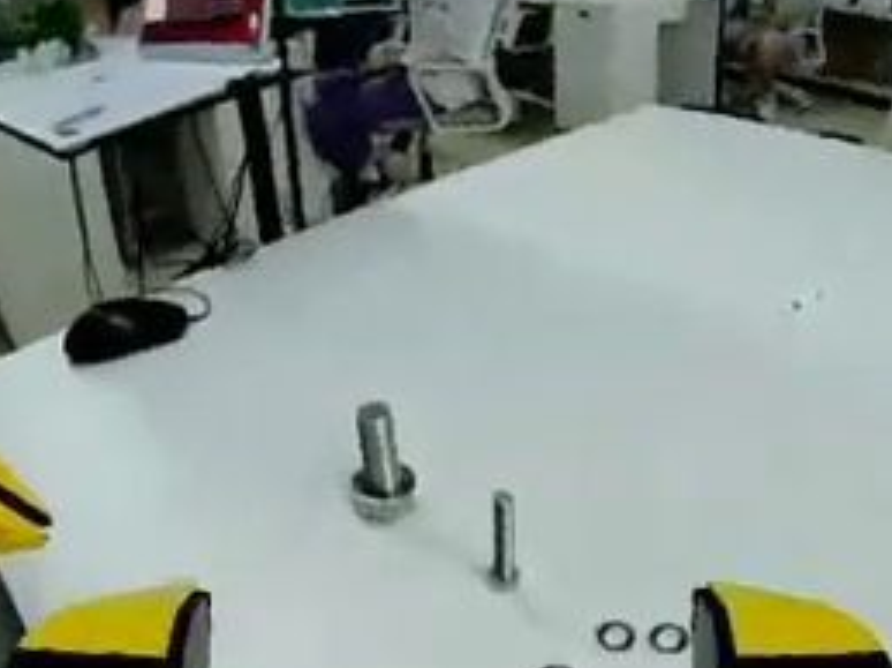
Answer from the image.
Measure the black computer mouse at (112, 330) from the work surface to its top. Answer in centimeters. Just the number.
2.8
